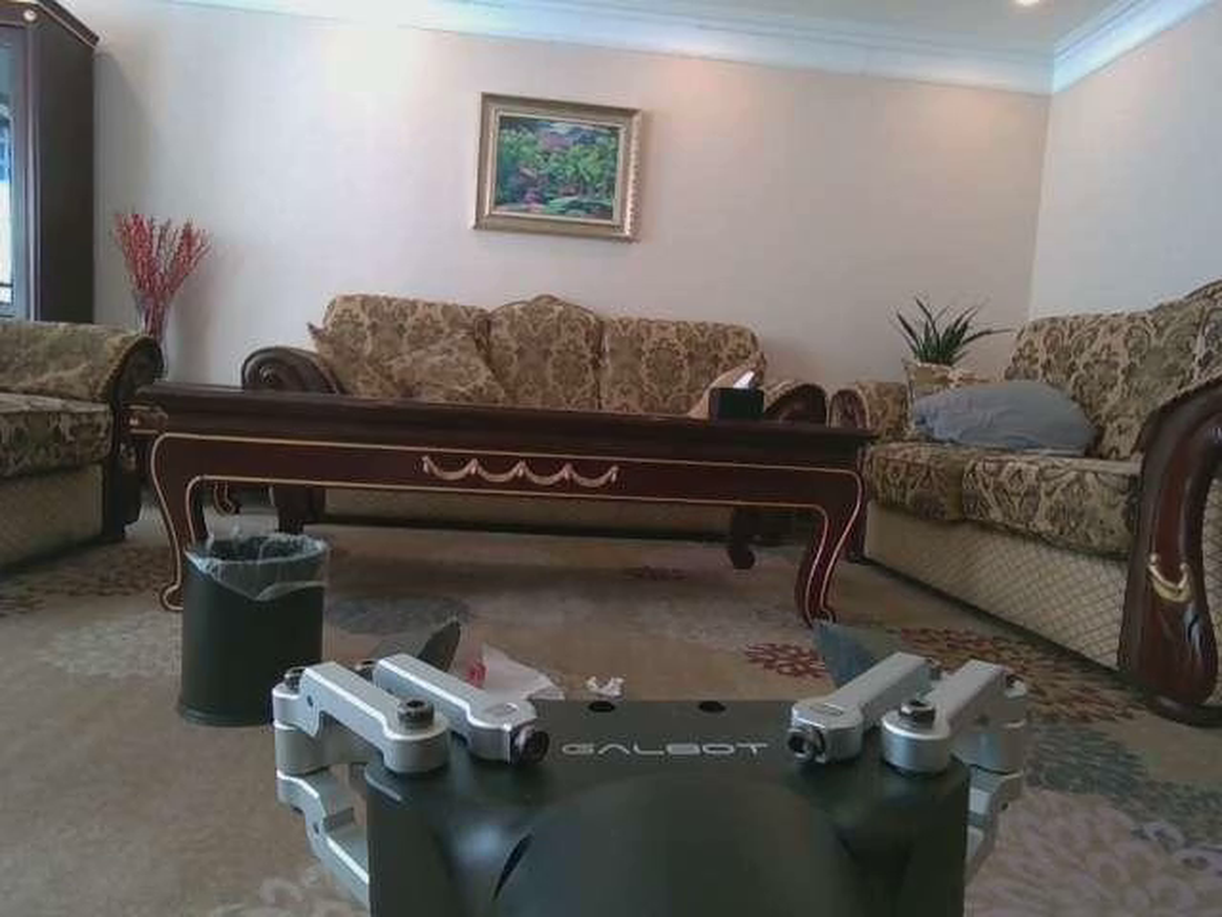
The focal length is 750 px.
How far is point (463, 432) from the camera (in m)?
1.733
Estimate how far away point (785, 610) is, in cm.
203.7
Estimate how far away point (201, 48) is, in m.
3.513
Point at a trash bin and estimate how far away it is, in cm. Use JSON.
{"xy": [252, 591], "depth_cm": 115.4}
